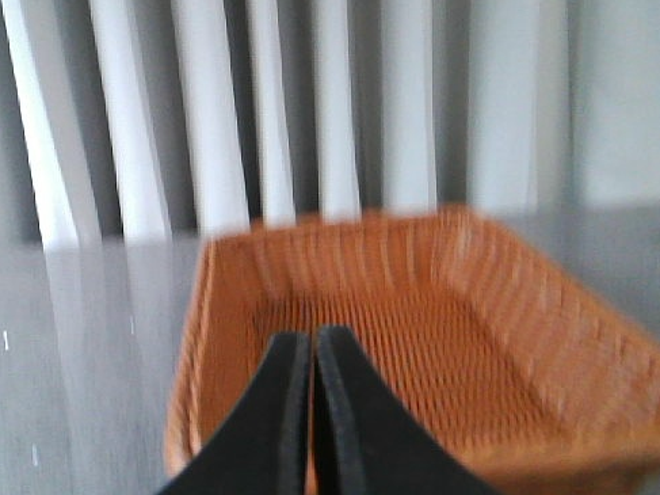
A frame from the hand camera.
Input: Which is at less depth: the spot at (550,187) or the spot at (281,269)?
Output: the spot at (281,269)
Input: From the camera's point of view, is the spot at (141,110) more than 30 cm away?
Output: yes
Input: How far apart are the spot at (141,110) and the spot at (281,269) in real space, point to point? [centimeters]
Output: 28.6 cm
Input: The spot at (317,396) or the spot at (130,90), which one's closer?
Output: the spot at (317,396)
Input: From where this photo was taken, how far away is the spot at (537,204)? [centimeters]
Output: 80.5 cm
